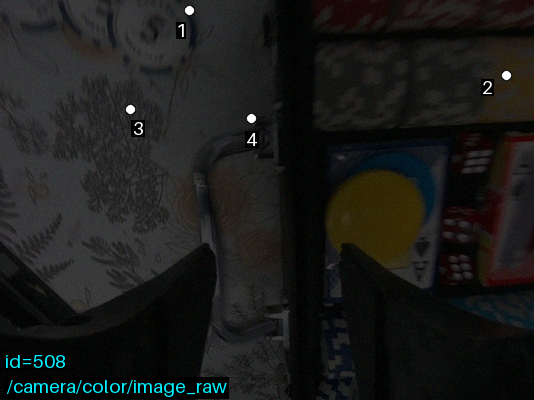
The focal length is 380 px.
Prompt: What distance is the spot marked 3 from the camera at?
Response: 195 millimetres or so.

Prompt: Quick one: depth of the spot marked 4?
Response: 202 millimetres or so.

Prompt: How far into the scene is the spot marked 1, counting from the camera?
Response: Approximately 181 millimetres.

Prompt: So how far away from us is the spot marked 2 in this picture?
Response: Depth: 160 millimetres.

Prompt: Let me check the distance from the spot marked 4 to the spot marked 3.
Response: Around 62 millimetres, point to point.

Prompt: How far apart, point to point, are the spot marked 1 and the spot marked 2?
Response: About 148 millimetres apart.

